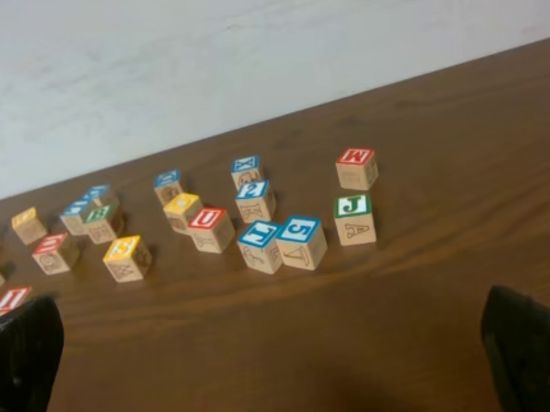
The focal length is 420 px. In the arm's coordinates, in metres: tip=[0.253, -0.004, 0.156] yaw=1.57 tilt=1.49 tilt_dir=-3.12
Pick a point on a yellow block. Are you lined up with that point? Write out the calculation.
Yellow block: pixel (184, 200)
Spot straight below the gripper: below the picture
Gap right in the picture: about -0.125 m
Gap up in the picture: about 0.297 m
Picture right, in the arm's axes = (cos(yaw), sin(yaw)) = (cos(1.57), sin(1.57)) = (0.001, 1.000)
Picture up, in the arm's axes = (-sin(yaw), cos(yaw)) = (-1.000, 0.001)
Move = gap right * picture right + gap up * picture up = -0.125 * (0.001, 1.000) + 0.297 * (-1.000, 0.001) = (-0.297, -0.125) m
Goal = tip + move = (0.253, -0.004) + (-0.297, -0.125) = (-0.044, -0.129) m
Distance to move = sqrt((-0.297)^2 + (-0.125)^2) = 0.322 m
Lined up (within 0.02 m)? 0.322 >= 0.02, so no
